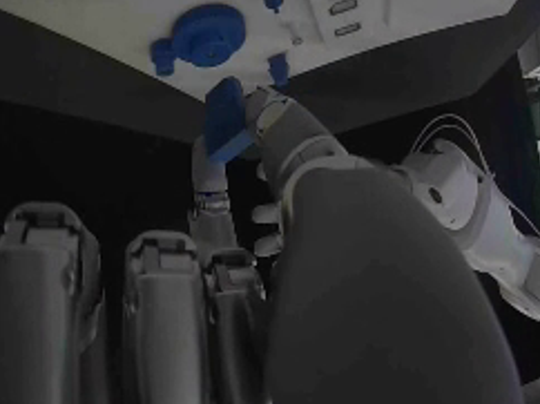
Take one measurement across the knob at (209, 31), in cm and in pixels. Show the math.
Real size ≈ 5.4 cm
Opposite edges: (182, 59), (234, 7)
Size in the image = √((234 − 182)² + (59 − 7)²) = 74 px
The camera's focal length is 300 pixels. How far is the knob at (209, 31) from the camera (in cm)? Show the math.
Distance from the camera = focal length × real size ÷ size in the image = 300 × 5.4 ÷ 74 = 21.9 cm
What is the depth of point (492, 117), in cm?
102.9
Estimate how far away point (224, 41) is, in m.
0.216
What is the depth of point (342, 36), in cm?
26.7
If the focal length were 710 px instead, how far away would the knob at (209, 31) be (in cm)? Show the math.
Distance from the camera = focal length × real size ÷ size in the image = 710 × 5.4 ÷ 74 = 51.8 cm
